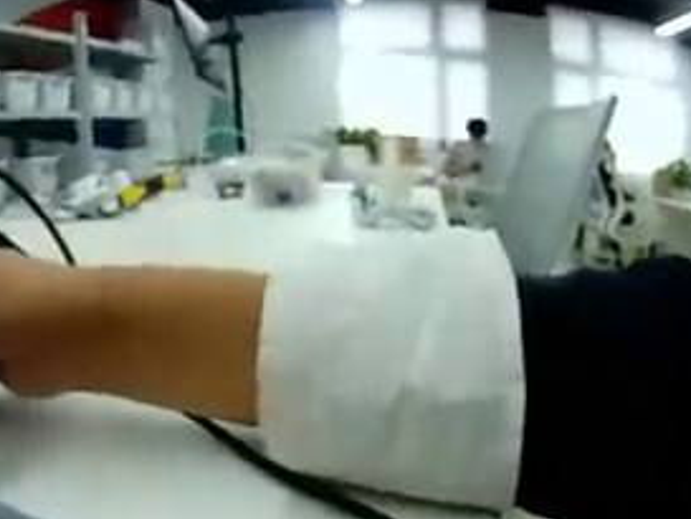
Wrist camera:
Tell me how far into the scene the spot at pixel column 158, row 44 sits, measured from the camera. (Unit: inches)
184.1 in
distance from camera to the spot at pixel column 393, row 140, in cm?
395.3 cm
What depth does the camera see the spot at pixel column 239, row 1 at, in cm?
544.2 cm
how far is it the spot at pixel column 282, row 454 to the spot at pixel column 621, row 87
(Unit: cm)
634.2 cm
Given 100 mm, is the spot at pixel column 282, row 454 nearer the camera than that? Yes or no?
no
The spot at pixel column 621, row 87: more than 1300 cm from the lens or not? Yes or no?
no
